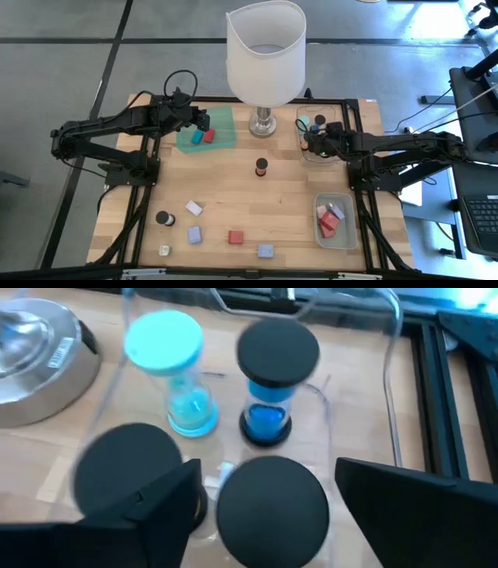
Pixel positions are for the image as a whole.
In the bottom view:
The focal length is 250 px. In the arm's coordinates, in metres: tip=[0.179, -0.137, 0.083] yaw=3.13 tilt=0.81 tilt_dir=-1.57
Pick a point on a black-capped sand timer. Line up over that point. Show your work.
Black-capped sand timer: pixel (271, 502)
Going straight down, the gripper lands at: (271, 471)
Offset right in the image ≈ 0.000 m
Offset up in the image ≈ -0.013 m
Image right, in the arm's axes = (cos(yaw), sin(yaw)) = (cos(3.13), sin(3.13)) = (-1.000, 0.012)
Image up, in the arm's axes = (-sin(yaw), cos(yaw)) = (-0.012, -1.000)
Move = offset right × image right + offset up × image up = 0.000 × (-1.000, 0.012) + (-0.013) × (-0.012, -1.000) = (0.000, 0.013) m
New position = tip + move = (0.179, -0.137) + (0.000, 0.013) = (0.179, -0.124) m
Length of the move = √(0.000² + 0.013²) = 0.013 m
Lined up already (within 0.02 m)? 0.013 < 0.02, so yes
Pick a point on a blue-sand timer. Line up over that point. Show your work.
Blue-sand timer: pixel (277, 354)
Going straight down, the gripper lands at: (271, 471)
Offset right in the image ≈ 0.006 m
Offset up in the image ≈ 0.064 m
Image right, in the arm's axes = (cos(yaw), sin(yaw)) = (cos(3.13), sin(3.13)) = (-1.000, 0.012)
Image up, in the arm's axes = (-sin(yaw), cos(yaw)) = (-0.012, -1.000)
Move = offset right × image right + offset up × image up = 0.006 × (-1.000, 0.012) + 0.064 × (-0.012, -1.000) = (-0.007, -0.064) m
New position = tip + move = (0.179, -0.137) + (-0.007, -0.064) = (0.172, -0.201) m
Length of the move = √((-0.007)² + (-0.064)²) = 0.064 m
Lined up already (within 0.02 m)? 0.064 ≥ 0.02, so no
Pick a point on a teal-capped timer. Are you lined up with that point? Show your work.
Teal-capped timer: pixel (166, 341)
Going straight down, the gripper lands at: (271, 471)
Offset right in the image ≈ -0.056 m
Offset up in the image ≈ 0.074 m
Image right, in the arm's axes = (cos(yaw), sin(yaw)) = (cos(3.13), sin(3.13)) = (-1.000, 0.012)
Image up, in the arm's axes = (-sin(yaw), cos(yaw)) = (-0.012, -1.000)
Move = offset right × image right + offset up × image up = -0.056 × (-1.000, 0.012) + 0.074 × (-0.012, -1.000) = (0.055, -0.075) m
New position = tip + move = (0.179, -0.137) + (0.055, -0.075) = (0.234, -0.212) m
Length of the move = √(0.055² + (-0.075)²) = 0.093 m
Lined up (within 0.02 m)? 0.093 ≥ 0.02, so no
